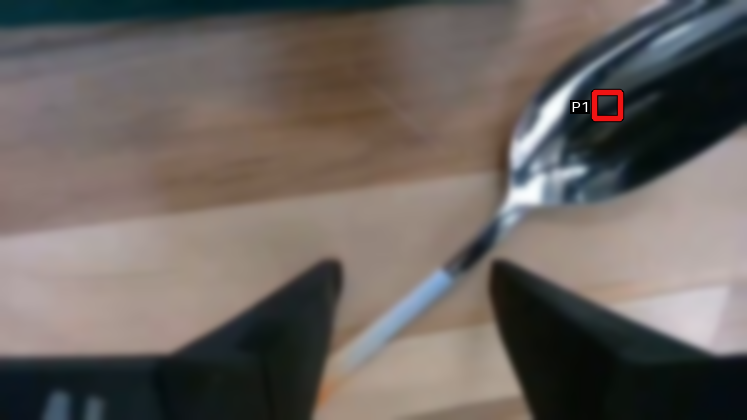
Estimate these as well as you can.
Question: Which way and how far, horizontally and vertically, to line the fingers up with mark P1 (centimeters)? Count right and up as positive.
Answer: (4.8, 4.7)

